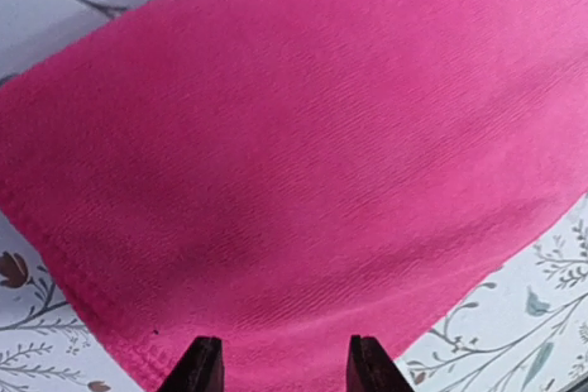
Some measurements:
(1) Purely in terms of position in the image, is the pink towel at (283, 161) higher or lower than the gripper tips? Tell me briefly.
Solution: The pink towel at (283, 161) is higher in the image.
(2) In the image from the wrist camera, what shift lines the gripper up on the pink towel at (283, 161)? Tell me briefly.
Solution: Move 0.0 inches to the left and 1.1 inches up.
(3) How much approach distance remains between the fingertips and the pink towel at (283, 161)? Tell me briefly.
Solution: The pink towel at (283, 161) is 1.9 inches ahead.
